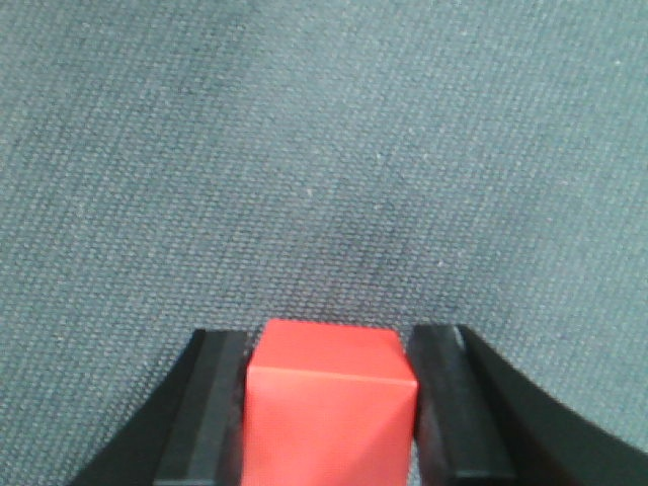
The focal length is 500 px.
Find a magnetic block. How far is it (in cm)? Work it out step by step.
Position in the image: (331, 389)
Edges: (245, 402), (415, 408)
Span in pixels = sqrt((415 - 245)^2 + (408 - 402)^2) = 170 px
Actual span: about 3.2 cm
Depth = focal length * actual span / span in pixels = 500 * 3.2 / 170 = 9.4 cm
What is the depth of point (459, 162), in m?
0.144
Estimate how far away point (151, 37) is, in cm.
13.7
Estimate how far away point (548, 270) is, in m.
0.145
